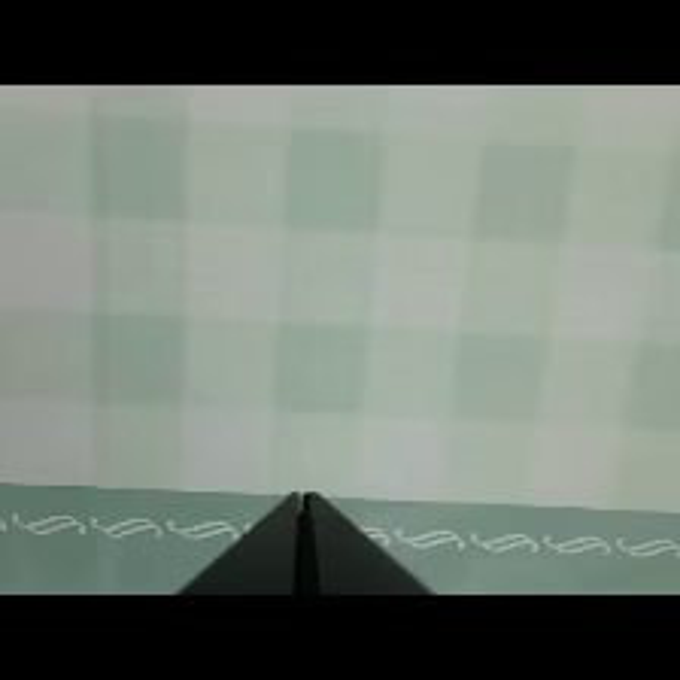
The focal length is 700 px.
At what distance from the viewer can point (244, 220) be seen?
30.0 cm

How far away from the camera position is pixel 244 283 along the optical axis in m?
0.306

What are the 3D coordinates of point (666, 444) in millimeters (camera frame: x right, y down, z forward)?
(177, 32, 332)

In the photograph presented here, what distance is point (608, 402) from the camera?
32.6 centimetres

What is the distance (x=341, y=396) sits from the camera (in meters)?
0.320

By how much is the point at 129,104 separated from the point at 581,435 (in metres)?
0.251

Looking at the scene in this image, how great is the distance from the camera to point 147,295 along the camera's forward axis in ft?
1.001

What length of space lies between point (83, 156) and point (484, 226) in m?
0.174

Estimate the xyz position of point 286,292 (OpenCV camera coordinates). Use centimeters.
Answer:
(-0.4, -3.8, 30.7)

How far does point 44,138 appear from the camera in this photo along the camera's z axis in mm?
289

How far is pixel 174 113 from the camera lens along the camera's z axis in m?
0.290

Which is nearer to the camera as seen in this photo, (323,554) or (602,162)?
(323,554)

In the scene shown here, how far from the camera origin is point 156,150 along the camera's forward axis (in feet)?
0.959

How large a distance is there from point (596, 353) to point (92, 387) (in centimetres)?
23.0

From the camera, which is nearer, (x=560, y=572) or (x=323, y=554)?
(x=323, y=554)

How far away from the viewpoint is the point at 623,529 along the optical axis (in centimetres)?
34.2

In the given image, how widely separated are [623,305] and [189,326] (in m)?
0.196

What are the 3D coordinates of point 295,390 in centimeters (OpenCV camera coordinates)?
(0.0, 0.6, 31.8)

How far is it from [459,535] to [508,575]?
1.32 inches

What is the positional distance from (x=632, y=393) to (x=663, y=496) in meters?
0.056
